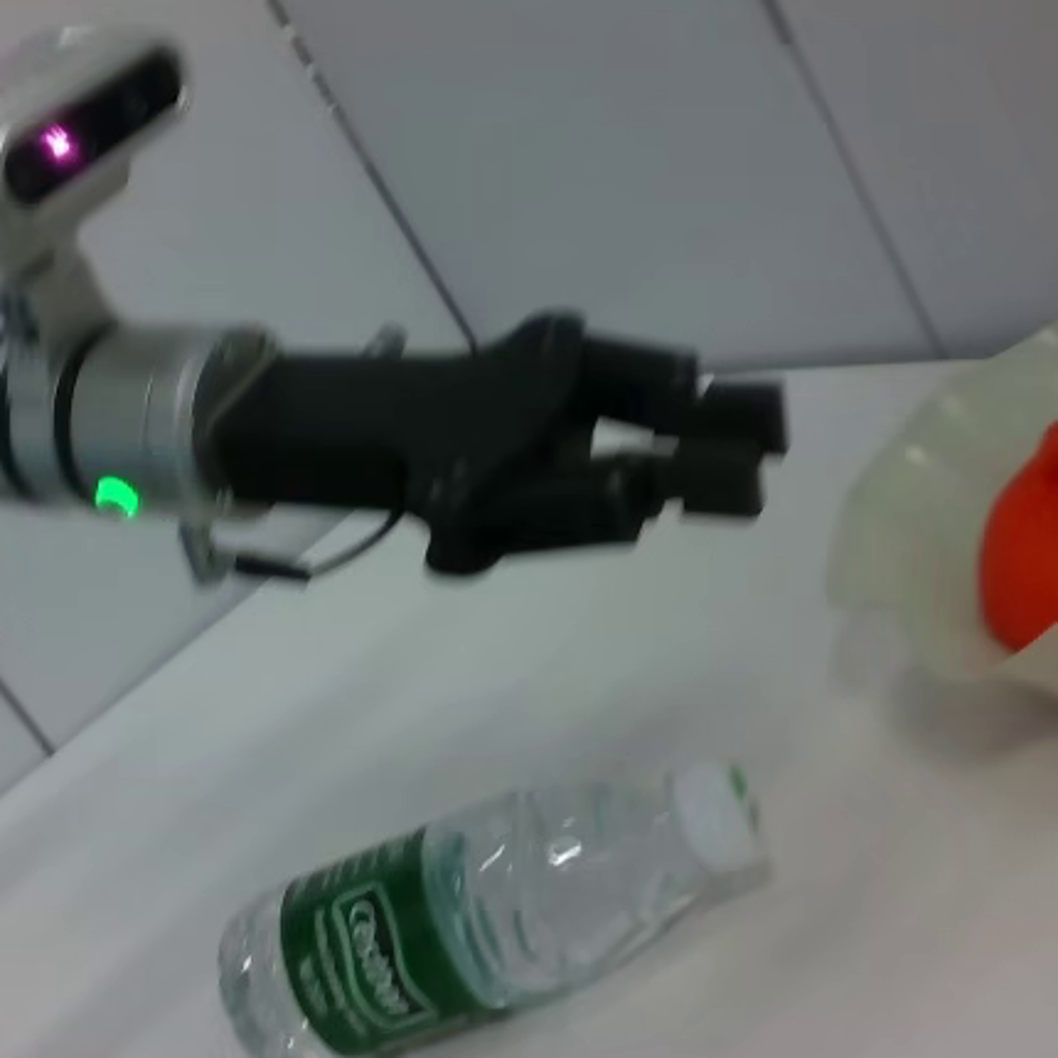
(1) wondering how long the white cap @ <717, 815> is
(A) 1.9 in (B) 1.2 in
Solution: B
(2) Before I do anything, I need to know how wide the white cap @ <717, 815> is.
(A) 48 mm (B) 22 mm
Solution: B
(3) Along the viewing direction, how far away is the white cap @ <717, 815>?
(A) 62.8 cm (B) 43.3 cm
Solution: B
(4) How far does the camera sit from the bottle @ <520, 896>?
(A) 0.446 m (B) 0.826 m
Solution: A
